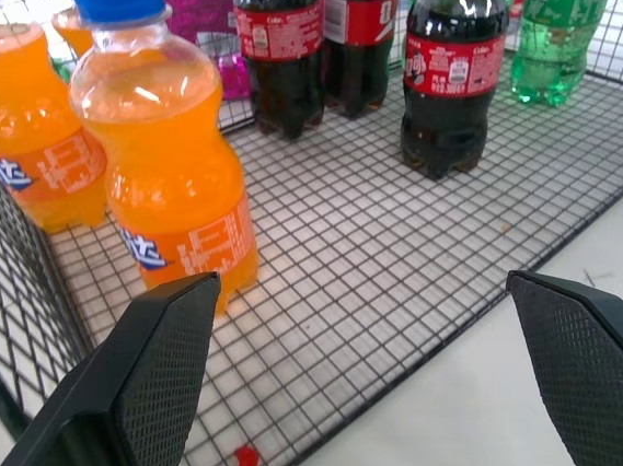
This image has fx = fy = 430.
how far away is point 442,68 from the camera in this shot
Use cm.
26.4 cm
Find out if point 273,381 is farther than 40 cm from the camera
no
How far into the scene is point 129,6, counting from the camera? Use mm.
146 mm
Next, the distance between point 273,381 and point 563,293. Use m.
0.154 m
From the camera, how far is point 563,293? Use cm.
8.1 cm
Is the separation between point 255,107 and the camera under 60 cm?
yes
